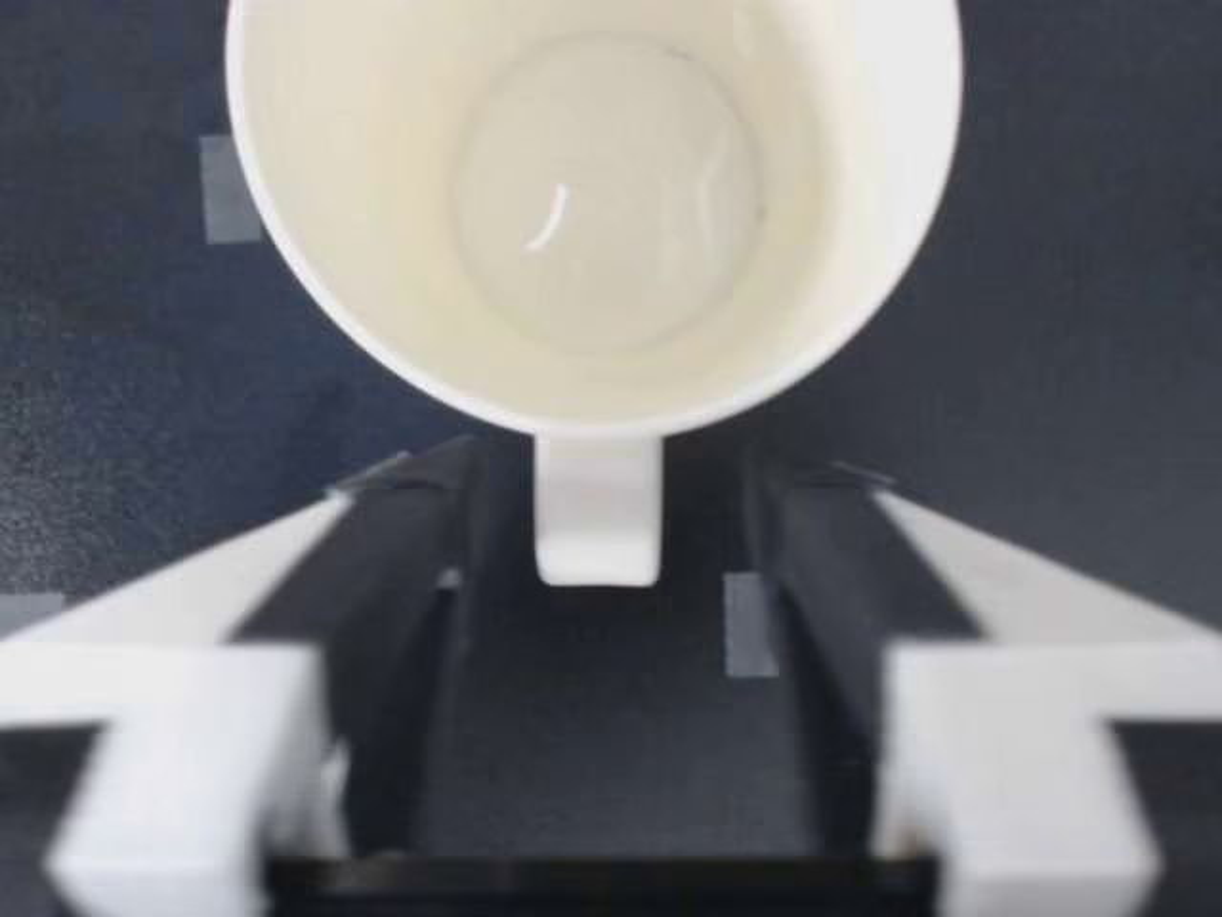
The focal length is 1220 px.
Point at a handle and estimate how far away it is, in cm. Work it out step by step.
Position in the image: (596, 511)
Opposite edges: (533, 511), (661, 511)
Size in the image = 661 - 533 = 128 px
Physical size ≈ 1.6 cm
Distance from the camera = focal length × physical size / size in the image = 1220 × 1.6 / 128 = 15.2 cm
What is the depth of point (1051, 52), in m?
0.215
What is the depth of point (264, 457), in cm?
22.1
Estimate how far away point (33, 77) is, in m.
0.216
